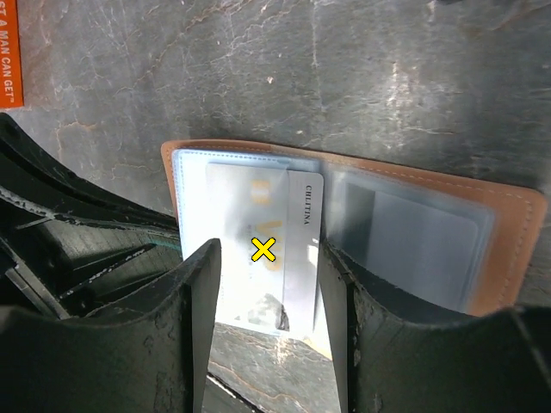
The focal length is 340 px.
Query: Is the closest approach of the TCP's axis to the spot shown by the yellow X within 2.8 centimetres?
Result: yep
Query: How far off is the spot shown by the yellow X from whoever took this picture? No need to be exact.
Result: 16 centimetres
